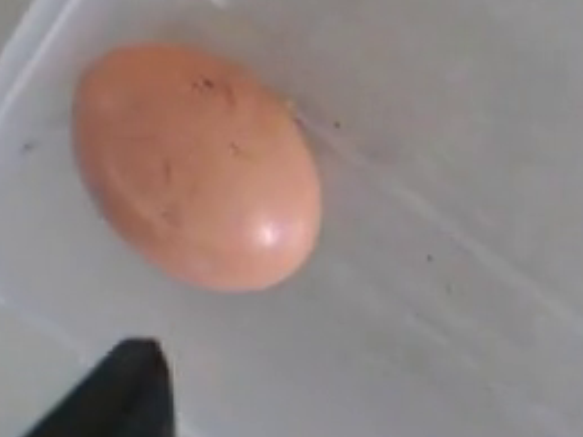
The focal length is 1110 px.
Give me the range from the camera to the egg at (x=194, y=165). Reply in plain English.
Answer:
From the viewpoint of this photo, the egg at (x=194, y=165) is 211 millimeters away.
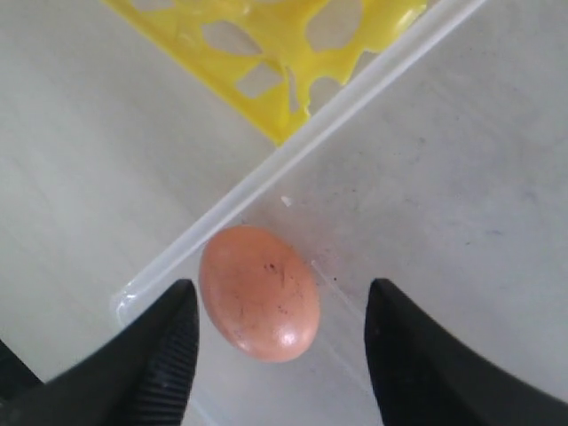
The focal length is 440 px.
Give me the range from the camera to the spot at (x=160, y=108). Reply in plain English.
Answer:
From the viewpoint of this photo, the spot at (x=160, y=108) is 198 millimeters away.
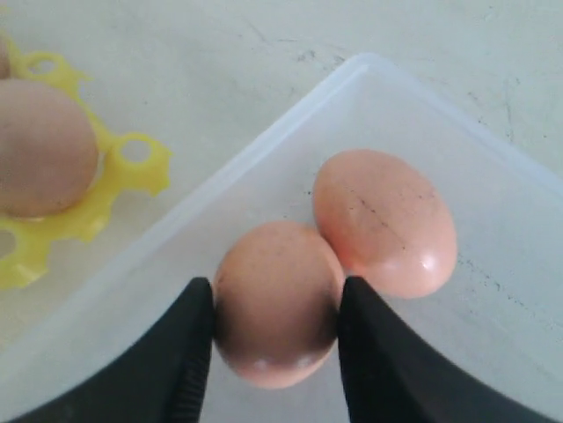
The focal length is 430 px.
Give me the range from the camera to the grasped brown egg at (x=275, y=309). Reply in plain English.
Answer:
From the viewpoint of this photo, the grasped brown egg at (x=275, y=309) is 103 millimeters away.
